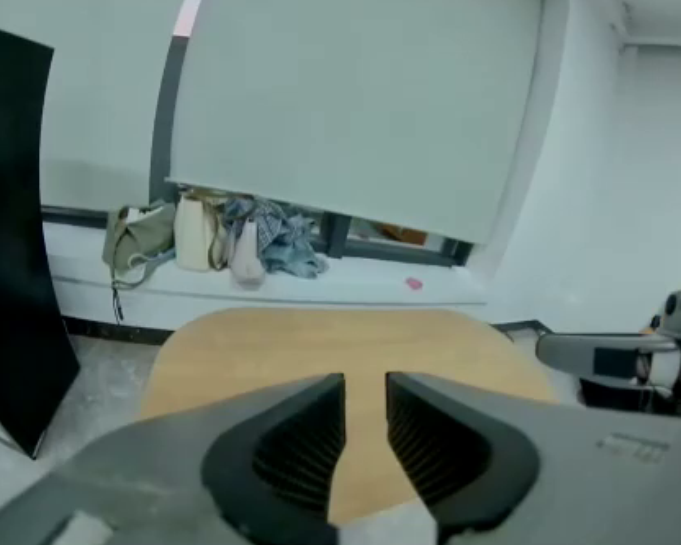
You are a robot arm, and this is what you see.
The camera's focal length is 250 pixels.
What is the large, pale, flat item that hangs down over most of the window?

A roller blind

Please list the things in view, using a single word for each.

Table, bags, clothing, blinds, window, windowsill, gripper, wall, floor

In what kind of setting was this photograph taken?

The photograph was taken indoors, in a room with white walls and a window.

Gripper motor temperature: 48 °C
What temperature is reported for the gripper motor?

The reported gripper motor temperature is 48 °C.

From where this photo was taken, how far away is the table @ 318,347? In mm, please.

~547 millimetres

